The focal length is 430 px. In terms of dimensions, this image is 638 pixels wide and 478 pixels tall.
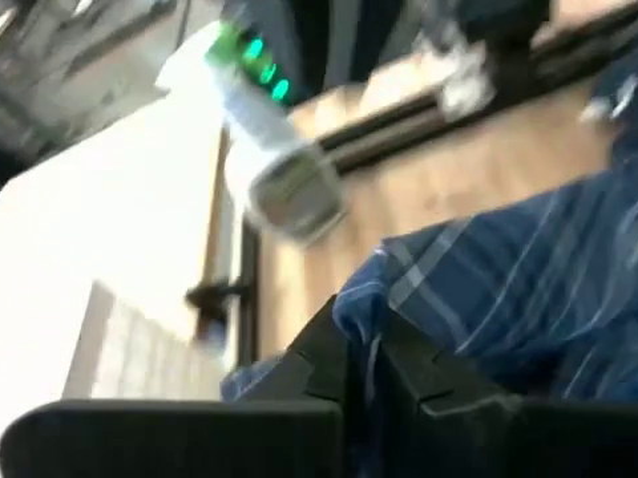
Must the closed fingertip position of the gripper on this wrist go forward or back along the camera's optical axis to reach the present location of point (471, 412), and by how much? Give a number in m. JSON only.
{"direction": "back", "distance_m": 0.064}

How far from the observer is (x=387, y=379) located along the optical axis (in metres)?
0.07

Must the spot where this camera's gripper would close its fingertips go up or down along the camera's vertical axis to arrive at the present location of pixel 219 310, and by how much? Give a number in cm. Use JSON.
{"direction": "down", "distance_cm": 6.9}

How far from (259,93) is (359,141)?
0.633 ft

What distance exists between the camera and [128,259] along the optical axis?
699 millimetres

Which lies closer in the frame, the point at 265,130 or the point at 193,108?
the point at 265,130

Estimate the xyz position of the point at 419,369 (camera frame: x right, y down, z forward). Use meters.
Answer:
(0.016, 0.021, 0.067)

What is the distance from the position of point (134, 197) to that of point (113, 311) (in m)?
0.52

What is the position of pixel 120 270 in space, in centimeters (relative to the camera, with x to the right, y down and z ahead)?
(-32.2, 5.1, 69.4)

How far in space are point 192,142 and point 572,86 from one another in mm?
619

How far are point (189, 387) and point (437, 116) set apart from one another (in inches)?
16.48

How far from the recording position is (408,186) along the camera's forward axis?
20.25 inches

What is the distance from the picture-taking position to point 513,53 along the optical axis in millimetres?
460

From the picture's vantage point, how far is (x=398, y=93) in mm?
601

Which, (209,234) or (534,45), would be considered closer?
(534,45)

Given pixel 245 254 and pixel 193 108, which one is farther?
pixel 193 108

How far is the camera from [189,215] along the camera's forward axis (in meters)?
0.69

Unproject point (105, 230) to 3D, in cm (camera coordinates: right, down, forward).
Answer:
(-39.0, -1.6, 78.3)

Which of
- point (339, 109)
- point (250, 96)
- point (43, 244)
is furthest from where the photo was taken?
point (43, 244)

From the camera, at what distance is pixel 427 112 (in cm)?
55.0

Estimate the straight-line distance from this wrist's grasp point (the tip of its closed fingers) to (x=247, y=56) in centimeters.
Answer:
34.2

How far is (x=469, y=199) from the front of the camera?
46.5 centimetres

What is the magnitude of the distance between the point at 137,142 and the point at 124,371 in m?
0.71

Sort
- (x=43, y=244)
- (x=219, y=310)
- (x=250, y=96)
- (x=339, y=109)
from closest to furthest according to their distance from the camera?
1. (x=250, y=96)
2. (x=219, y=310)
3. (x=339, y=109)
4. (x=43, y=244)

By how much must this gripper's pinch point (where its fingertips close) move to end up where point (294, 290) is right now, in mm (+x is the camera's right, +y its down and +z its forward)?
(-39, 40, 400)

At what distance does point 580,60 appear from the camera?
473 mm

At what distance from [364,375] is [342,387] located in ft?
0.09
